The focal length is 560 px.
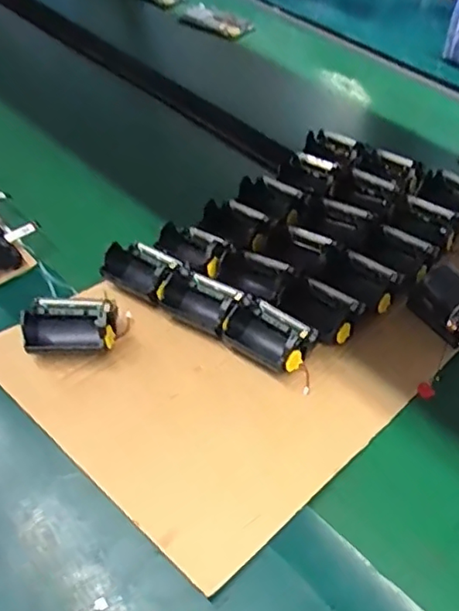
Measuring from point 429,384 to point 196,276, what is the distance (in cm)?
23.9

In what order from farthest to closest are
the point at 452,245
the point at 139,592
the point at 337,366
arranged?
the point at 452,245, the point at 337,366, the point at 139,592

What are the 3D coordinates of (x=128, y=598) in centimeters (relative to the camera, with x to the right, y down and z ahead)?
(-6.7, 19.8, 37.1)

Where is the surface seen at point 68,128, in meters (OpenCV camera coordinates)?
(-0.365, -0.404, 1.409)

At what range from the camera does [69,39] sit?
45.69 inches

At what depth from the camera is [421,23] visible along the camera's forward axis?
1.156 m

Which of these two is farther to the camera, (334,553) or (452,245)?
(452,245)

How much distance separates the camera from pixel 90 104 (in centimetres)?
133.1

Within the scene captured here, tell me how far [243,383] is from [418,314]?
18.1cm

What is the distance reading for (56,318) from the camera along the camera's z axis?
51.8 centimetres

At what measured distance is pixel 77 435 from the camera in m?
0.485

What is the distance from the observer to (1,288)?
588mm

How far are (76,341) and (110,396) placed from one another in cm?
6.0

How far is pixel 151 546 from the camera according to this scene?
39.8cm

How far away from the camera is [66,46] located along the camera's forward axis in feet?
3.921

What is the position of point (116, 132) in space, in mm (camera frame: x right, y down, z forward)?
(-258, -399, 1413)

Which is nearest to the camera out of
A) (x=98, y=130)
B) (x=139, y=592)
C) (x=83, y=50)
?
(x=139, y=592)

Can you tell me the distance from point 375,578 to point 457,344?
23.0 centimetres

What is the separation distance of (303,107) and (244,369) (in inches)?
47.25

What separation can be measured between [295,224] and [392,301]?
13.4 centimetres

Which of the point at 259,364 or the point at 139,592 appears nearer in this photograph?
the point at 139,592

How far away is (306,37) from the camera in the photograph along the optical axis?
1254 mm

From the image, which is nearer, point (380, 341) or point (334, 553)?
point (334, 553)
